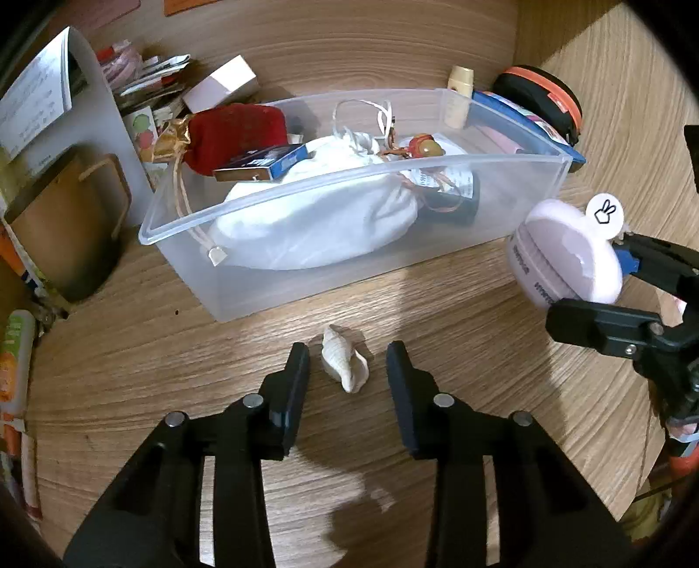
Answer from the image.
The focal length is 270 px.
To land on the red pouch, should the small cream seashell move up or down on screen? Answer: Up.
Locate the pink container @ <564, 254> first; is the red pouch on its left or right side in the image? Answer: Left.
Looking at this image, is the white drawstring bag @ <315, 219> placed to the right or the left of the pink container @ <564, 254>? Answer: Left.
